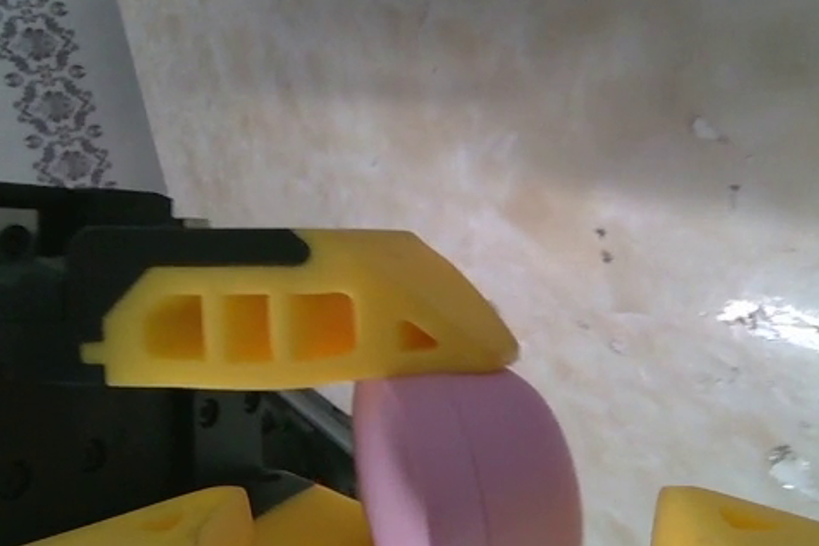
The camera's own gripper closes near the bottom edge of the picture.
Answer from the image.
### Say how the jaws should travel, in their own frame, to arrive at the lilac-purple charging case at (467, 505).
0.2 centimeters right, 0.5 centimeters up and 0.2 centimeters back from the fingertips.

